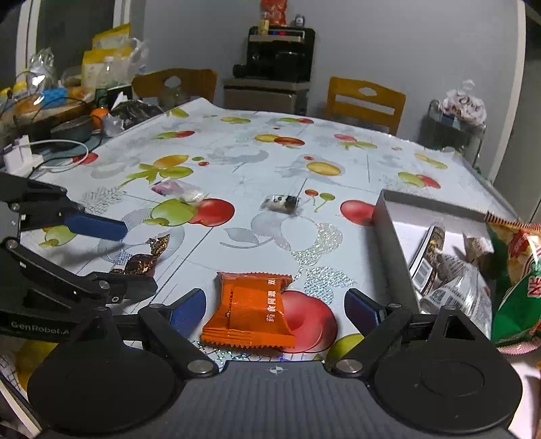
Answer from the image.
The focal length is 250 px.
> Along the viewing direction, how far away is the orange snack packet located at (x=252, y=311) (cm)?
14.2 cm
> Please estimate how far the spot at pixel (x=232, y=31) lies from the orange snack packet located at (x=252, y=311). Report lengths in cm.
175.5 cm
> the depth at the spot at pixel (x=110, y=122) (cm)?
47.0 cm
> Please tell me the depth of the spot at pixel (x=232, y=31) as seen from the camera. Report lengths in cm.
123.4 cm
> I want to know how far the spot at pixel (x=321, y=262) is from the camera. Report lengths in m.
0.213 m
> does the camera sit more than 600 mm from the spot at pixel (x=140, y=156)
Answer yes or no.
no
